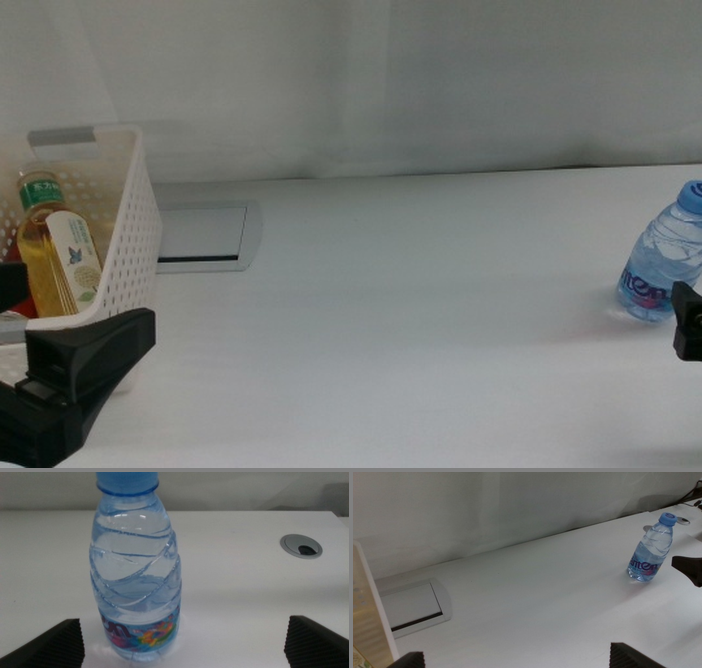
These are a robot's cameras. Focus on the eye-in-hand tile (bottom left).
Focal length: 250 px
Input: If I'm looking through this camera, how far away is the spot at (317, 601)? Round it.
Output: The spot at (317, 601) has a depth from the camera of 28 centimetres.
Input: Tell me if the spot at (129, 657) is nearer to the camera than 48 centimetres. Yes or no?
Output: yes
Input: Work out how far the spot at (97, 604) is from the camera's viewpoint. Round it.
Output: The range from the camera to the spot at (97, 604) is 26 centimetres.
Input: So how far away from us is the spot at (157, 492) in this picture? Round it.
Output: The camera is separated from the spot at (157, 492) by 42 centimetres.
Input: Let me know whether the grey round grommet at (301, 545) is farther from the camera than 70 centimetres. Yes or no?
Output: no
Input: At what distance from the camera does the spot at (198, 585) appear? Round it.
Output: From the lens, the spot at (198, 585) is about 29 centimetres away.
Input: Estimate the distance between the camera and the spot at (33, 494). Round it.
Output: The spot at (33, 494) sits 39 centimetres from the camera.
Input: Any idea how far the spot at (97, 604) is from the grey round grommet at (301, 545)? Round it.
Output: The estimated distance from the grey round grommet at (301, 545) to the spot at (97, 604) is 29 centimetres.
